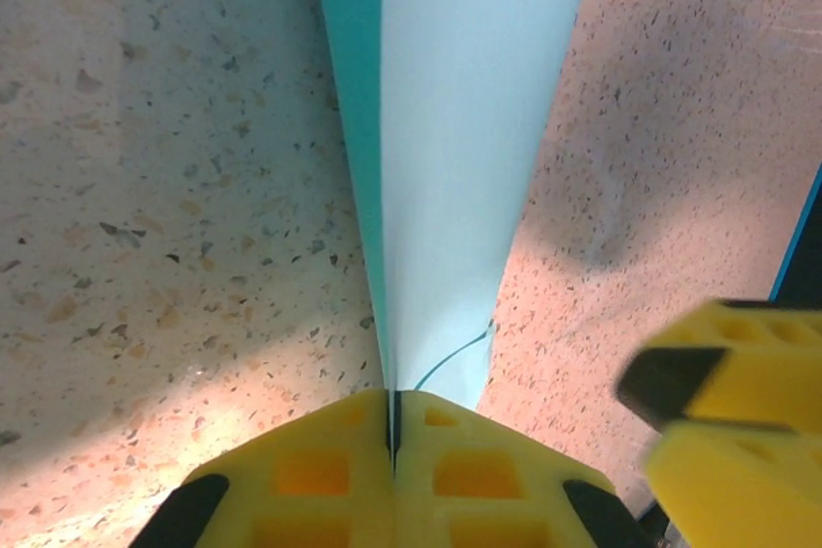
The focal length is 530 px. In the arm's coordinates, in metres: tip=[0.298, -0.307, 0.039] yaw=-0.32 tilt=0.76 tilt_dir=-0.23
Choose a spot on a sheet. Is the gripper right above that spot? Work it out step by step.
Sheet: at (456, 102)
Where the gripper would land: (303, 346)
Offset right in the picture ≈ 0.038 m
Offset up in the picture ≈ 0.047 m
Picture right, in the arm's axes = (cos(yaw), sin(yaw)) = (cos(-0.32), sin(-0.32)) = (0.949, -0.315)
Picture up, in the arm's axes = (-sin(yaw), cos(yaw)) = (0.315, 0.949)
Move = offset right × picture right + offset up × picture up = 0.038 × (0.949, -0.315) + 0.047 × (0.315, 0.949) = (0.051, 0.033) m
New position = tip + move = (0.298, -0.307) + (0.051, 0.033) = (0.349, -0.274) m
Distance to move = √(0.051² + 0.033²) = 0.061 m
Lined up (within 0.02 m)? 0.061 ≥ 0.02, so no
